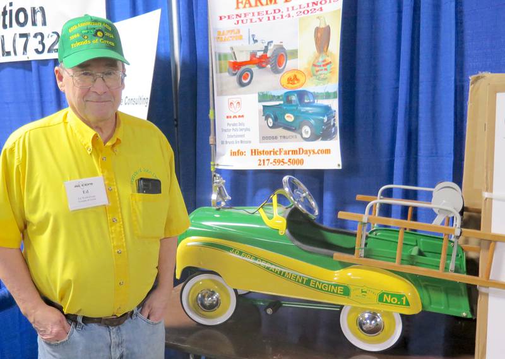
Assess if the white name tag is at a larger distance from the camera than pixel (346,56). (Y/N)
N.

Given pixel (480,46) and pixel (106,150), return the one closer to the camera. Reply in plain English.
Between pixel (480,46) and pixel (106,150), the one that comes first in depth is pixel (106,150).

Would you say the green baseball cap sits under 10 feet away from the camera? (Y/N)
Y.

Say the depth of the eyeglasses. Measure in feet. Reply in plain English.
Seen from the camera, the eyeglasses lie at a depth of 5.4 feet.

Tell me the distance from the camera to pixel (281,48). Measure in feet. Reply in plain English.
The scene depth at pixel (281,48) is 8.1 feet.

